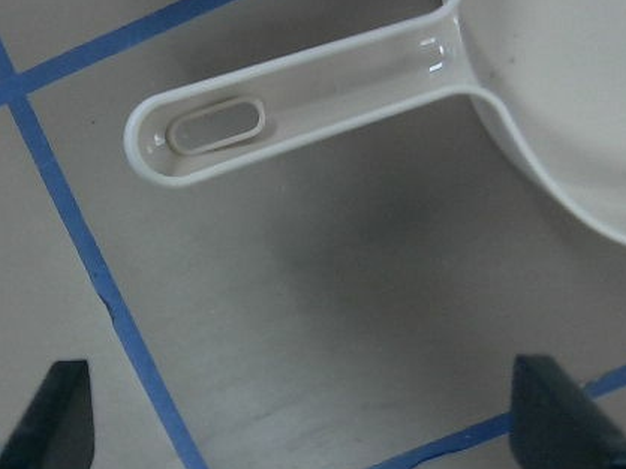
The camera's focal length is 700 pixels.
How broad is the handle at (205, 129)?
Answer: approx. 3.0 centimetres
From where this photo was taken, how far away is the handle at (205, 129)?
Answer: approx. 24.5 centimetres
